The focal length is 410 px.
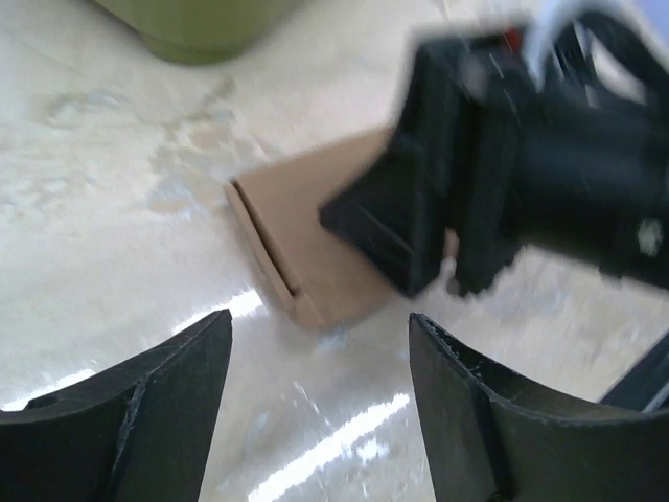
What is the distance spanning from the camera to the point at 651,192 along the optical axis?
0.114m

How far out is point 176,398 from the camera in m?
0.097

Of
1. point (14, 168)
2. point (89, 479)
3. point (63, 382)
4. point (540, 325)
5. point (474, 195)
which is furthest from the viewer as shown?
point (540, 325)

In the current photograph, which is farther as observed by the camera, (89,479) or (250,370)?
(250,370)

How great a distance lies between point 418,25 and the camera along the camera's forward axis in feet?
1.215

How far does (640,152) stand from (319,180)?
166 mm

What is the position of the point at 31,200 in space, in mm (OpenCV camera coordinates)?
(-174, -30, 226)

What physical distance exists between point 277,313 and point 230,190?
0.078 meters

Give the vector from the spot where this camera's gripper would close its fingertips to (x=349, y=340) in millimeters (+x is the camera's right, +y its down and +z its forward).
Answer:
(13, 30, 109)

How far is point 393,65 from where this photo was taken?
13.56 inches

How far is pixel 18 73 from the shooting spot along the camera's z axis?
246mm

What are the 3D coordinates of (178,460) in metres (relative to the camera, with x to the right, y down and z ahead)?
(-0.040, 0.050, 0.099)

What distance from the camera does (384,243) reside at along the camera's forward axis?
0.191 m

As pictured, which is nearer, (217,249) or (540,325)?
(217,249)

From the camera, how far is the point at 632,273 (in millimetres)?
125

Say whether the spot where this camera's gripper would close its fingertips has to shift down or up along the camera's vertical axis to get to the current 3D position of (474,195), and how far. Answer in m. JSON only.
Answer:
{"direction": "up", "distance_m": 0.045}

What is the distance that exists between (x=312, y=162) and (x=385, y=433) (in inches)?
6.75

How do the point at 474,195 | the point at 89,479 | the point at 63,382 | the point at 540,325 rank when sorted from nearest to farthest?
the point at 89,479
the point at 474,195
the point at 63,382
the point at 540,325

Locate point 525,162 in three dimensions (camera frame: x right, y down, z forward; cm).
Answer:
(6.0, -3.0, 13.1)

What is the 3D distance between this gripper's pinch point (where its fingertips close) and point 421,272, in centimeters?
4.7

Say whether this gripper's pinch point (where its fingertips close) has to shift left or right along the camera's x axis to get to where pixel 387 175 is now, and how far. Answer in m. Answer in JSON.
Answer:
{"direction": "right", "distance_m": 0.028}

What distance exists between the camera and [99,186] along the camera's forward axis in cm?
24.0

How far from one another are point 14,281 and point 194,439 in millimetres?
170

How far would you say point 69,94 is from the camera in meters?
0.251

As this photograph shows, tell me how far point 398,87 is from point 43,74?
0.250 meters

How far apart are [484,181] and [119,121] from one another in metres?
0.232
